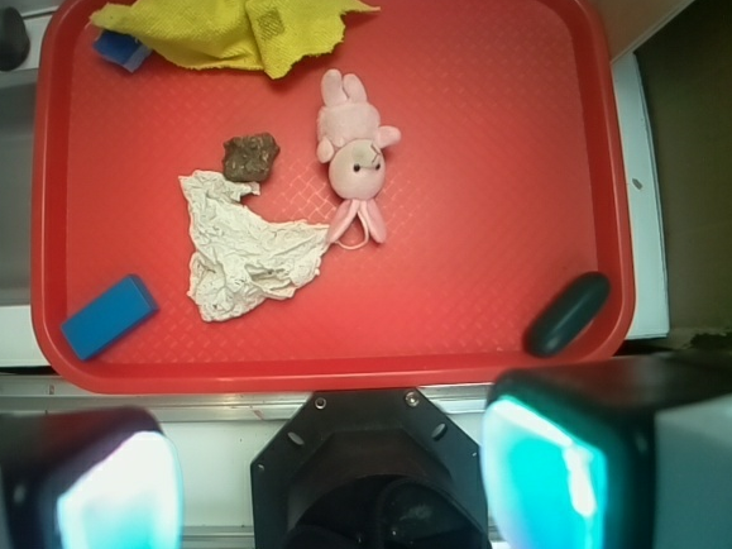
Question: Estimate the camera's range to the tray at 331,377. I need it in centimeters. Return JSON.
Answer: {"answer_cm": 27.5}

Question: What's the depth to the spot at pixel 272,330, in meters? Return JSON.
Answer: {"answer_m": 0.289}

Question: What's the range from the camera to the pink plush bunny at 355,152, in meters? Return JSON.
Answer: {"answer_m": 0.265}

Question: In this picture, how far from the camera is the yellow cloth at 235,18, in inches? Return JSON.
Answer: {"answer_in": 10.7}

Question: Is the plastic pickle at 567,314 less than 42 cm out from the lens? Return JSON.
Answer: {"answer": true}

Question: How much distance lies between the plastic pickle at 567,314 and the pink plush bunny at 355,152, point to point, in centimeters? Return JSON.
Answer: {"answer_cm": 17.9}

